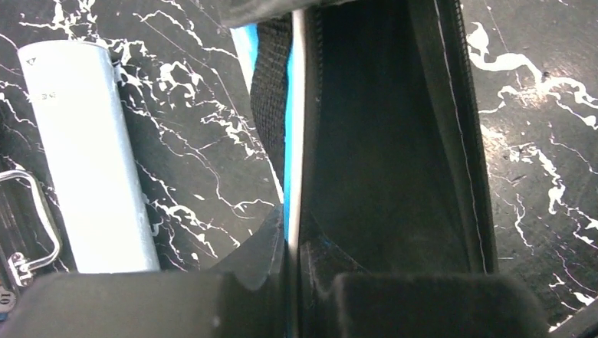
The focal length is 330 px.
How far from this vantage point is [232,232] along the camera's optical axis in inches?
12.20

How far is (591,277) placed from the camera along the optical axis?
250 mm

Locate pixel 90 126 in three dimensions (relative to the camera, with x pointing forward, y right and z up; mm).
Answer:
(272, -172, 35)

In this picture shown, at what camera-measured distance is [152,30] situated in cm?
30.1

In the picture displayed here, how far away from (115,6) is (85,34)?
0.042 m

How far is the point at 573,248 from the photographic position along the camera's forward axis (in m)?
0.250

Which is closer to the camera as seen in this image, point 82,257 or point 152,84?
point 82,257

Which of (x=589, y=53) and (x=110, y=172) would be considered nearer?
(x=589, y=53)

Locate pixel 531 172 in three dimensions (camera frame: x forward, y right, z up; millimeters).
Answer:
(249, 176, -2)

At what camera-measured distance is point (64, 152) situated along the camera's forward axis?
10.57 inches

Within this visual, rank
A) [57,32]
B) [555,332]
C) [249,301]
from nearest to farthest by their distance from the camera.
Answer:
[249,301] → [555,332] → [57,32]

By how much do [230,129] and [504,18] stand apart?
230 millimetres

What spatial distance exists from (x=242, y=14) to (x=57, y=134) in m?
0.260

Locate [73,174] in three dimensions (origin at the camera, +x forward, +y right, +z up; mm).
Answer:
(272, -186, -4)

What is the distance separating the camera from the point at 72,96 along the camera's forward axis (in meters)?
0.261

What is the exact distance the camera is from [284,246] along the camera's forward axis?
95 millimetres

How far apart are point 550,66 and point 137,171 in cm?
35.8

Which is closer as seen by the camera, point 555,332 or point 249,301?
point 249,301

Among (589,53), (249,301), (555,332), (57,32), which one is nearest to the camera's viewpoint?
(249,301)

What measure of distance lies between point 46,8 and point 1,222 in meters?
0.219

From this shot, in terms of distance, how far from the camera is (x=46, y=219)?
0.345 meters

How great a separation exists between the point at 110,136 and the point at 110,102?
0.030m

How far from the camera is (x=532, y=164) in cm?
24.8
